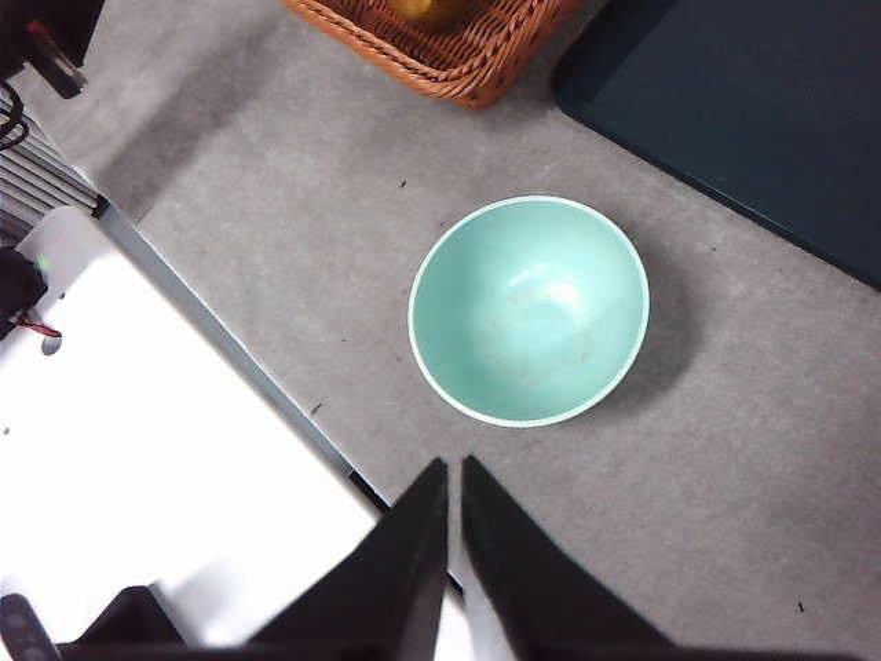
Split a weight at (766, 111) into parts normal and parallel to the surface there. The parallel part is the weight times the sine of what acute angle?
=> 1 deg
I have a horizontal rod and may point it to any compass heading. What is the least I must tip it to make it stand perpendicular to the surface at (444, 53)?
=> 89 deg
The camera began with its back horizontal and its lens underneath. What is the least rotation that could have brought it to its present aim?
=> 25 deg
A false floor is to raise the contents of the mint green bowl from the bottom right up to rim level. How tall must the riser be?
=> 5.1 cm
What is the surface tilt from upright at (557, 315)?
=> 82 deg
